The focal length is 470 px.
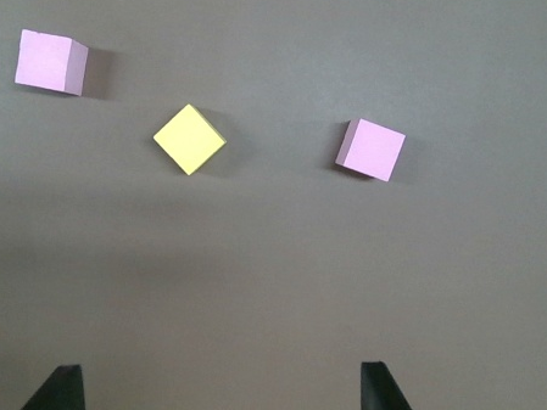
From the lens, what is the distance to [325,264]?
0.651 metres

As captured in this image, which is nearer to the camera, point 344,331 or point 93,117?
point 93,117

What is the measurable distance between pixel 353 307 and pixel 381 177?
0.197m

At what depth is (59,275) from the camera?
0.639m

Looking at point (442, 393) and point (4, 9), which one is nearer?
point (4, 9)

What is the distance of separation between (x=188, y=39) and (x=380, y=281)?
1.361ft

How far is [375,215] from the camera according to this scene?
25.35 inches

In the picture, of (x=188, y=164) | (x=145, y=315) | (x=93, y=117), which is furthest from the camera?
(x=145, y=315)

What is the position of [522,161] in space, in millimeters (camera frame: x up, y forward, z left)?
(59, 641, -333)

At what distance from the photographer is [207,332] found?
65.8 cm

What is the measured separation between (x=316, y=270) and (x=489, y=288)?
0.242 m

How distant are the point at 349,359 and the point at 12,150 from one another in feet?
1.783

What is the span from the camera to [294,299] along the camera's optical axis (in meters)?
0.657

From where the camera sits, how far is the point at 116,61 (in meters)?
0.602

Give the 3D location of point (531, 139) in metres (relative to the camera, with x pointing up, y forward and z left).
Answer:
(0.088, 0.637, -0.344)

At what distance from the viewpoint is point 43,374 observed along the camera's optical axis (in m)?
0.657

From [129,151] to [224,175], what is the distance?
130 millimetres

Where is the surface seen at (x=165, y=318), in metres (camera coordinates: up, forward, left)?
(-0.158, 0.653, 0.151)

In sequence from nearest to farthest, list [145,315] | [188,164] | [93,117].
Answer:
[188,164], [93,117], [145,315]

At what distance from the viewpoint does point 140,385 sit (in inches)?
26.21

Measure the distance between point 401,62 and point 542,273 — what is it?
0.351 m

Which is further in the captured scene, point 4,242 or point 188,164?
point 4,242

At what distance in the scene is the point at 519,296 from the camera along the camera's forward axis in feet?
2.191
